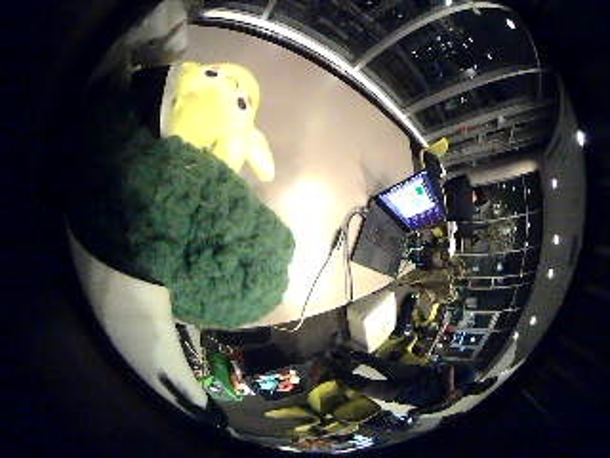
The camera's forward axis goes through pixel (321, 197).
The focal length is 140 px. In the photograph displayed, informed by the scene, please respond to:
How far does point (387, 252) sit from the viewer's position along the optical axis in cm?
55.6

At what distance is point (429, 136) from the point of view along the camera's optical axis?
2.629 meters

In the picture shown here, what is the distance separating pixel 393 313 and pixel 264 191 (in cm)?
173.5

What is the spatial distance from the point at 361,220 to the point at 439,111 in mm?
3709

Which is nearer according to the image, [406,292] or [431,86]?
[406,292]

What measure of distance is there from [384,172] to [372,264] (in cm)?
41.5

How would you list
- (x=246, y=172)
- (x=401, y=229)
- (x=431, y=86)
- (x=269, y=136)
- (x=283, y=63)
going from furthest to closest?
(x=431, y=86)
(x=401, y=229)
(x=283, y=63)
(x=269, y=136)
(x=246, y=172)

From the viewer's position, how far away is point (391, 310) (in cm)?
108.9

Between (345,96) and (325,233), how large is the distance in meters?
0.603

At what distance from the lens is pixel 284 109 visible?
0.394 m

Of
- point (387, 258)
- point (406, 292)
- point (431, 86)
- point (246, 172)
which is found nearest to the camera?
point (246, 172)

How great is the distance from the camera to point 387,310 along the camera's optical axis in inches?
41.56

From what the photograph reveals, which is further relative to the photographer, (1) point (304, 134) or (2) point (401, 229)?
(2) point (401, 229)

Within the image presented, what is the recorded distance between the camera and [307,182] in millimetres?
405

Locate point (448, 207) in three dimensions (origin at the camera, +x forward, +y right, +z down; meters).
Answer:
(1.002, 1.114, 0.132)

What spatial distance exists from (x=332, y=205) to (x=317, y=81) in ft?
1.654

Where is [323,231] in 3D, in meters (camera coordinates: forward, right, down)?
(0.409, -0.001, 0.116)

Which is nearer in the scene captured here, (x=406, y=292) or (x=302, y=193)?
(x=302, y=193)

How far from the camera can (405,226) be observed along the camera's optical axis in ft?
2.109

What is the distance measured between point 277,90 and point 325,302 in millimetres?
682

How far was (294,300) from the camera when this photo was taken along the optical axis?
0.321 metres

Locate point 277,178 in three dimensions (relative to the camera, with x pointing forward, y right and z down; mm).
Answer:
(355, -117, -35)

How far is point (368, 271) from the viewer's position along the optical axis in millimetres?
497
